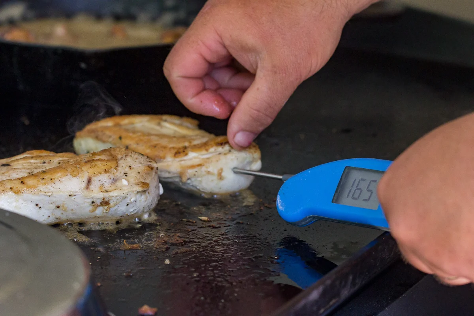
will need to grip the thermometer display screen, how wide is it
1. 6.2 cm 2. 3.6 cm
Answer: 2
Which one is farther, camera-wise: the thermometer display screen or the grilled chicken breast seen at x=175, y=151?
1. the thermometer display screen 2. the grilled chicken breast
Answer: 2
